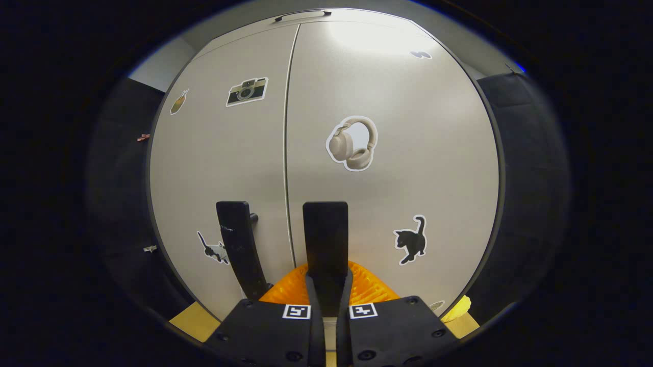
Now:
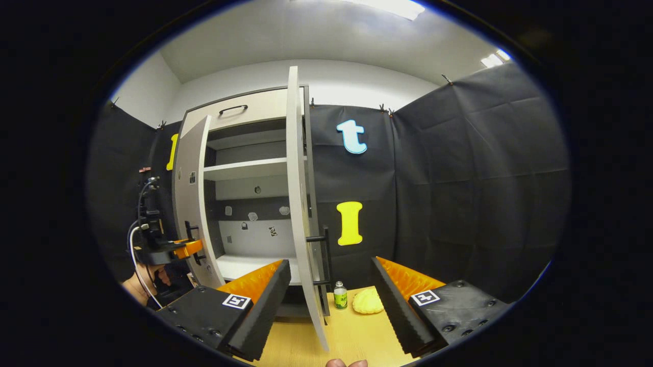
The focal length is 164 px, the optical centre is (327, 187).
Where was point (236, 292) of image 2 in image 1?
on the gripper
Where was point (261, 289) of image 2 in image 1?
on the gripper
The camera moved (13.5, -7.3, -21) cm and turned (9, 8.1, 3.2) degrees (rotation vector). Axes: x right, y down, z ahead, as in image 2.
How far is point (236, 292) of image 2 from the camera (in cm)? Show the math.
Match in image 1: it moves with the camera, so can't triangulate
Depth by eye ≈ 7.4 cm
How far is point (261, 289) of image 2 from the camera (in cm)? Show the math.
Match in image 1: it moves with the camera, so can't triangulate
Depth by eye ≈ 8.5 cm
